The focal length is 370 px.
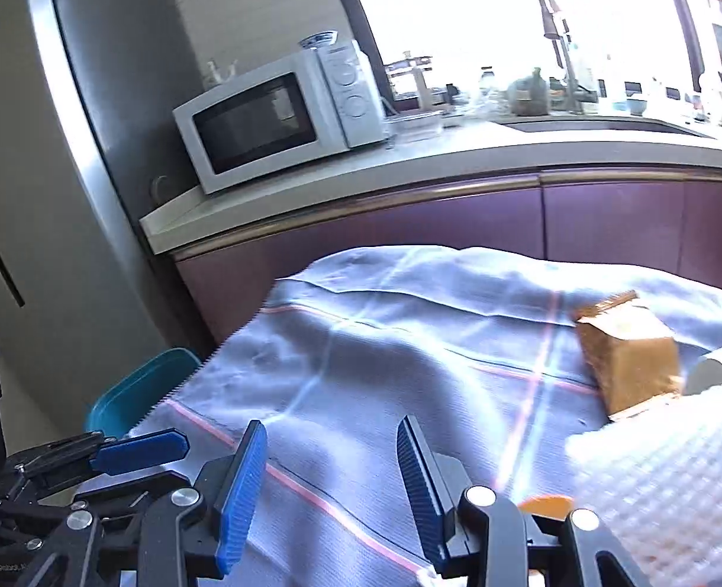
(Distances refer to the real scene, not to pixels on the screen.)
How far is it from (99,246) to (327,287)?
52.8 cm

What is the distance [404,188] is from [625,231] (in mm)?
433

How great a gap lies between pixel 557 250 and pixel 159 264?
80.7cm

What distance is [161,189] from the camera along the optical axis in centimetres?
74.8

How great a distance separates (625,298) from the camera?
0.786 feet

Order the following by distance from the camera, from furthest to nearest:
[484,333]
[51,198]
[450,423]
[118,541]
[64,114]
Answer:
[51,198], [64,114], [484,333], [450,423], [118,541]

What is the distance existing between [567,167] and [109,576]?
69.7 centimetres

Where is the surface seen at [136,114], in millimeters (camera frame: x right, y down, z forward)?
(-518, -452, 675)

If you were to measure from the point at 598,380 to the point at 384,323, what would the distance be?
7.11 inches

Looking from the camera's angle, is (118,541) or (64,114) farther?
(64,114)

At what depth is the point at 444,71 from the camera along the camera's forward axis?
39.92 inches

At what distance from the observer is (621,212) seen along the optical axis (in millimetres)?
538

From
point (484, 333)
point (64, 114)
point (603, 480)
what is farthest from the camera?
point (64, 114)

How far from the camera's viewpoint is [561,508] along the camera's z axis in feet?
0.41

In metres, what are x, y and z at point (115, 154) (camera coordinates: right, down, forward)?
(-0.509, -0.318, 0.605)

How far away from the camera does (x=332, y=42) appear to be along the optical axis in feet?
2.30

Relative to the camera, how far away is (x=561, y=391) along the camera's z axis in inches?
8.36

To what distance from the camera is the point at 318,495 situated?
0.607 ft

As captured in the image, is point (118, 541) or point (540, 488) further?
point (540, 488)

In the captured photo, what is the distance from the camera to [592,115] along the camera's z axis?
842mm

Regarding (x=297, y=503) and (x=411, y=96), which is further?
(x=411, y=96)

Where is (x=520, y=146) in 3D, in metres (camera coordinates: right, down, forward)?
(0.262, -0.247, 0.524)

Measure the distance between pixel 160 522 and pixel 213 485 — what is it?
2.1 centimetres
